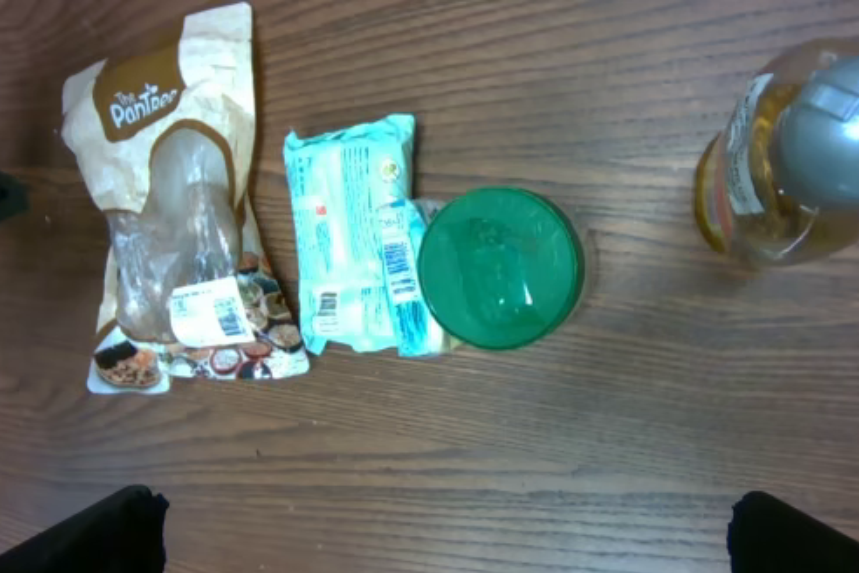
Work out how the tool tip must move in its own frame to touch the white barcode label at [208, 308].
left: 14.8 cm, down: 6.3 cm and forward: 22.7 cm

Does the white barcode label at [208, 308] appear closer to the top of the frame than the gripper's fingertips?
yes

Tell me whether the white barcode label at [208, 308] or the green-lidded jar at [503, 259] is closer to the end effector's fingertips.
the green-lidded jar

